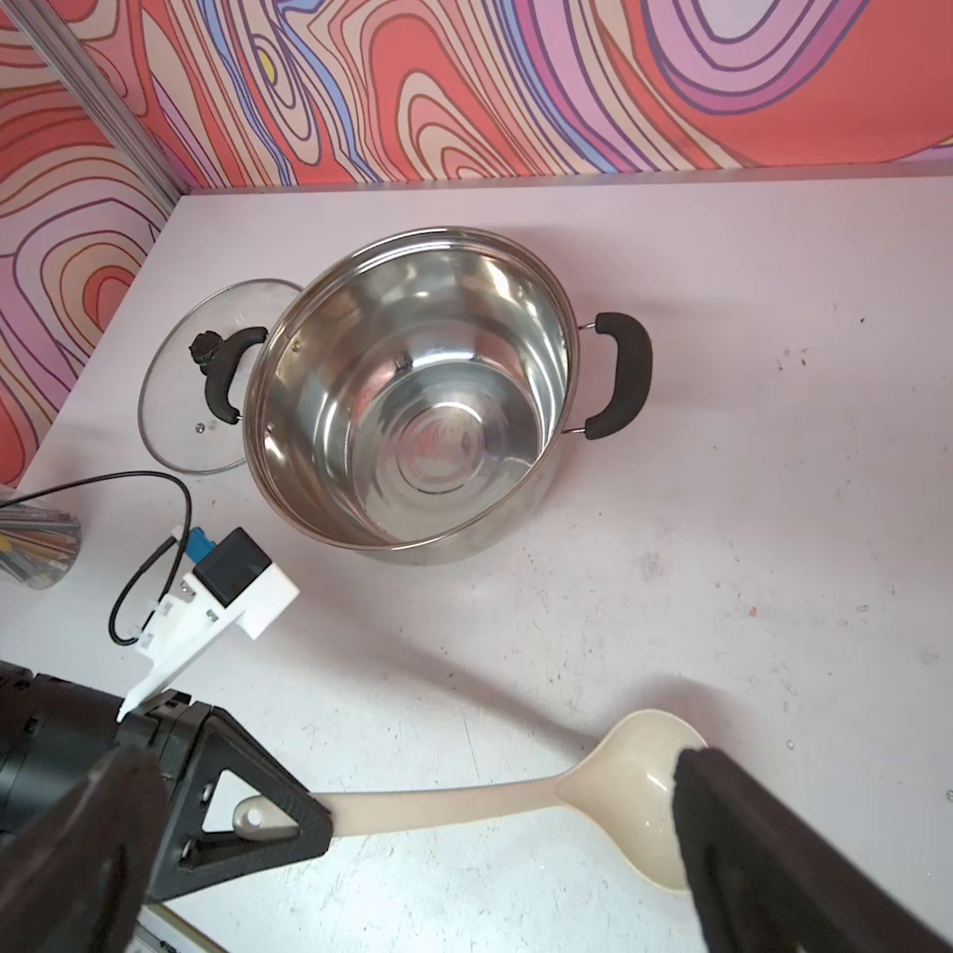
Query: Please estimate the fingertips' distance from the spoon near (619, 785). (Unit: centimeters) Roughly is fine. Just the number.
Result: 30
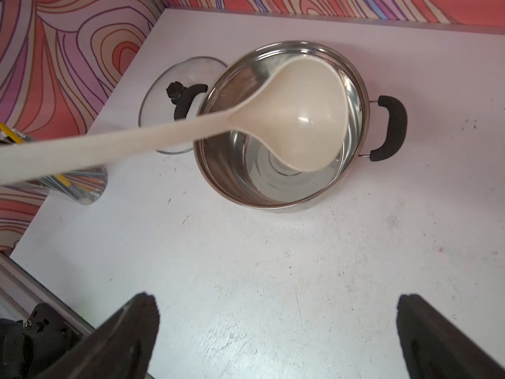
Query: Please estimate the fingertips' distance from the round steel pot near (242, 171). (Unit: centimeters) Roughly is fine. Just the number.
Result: 38
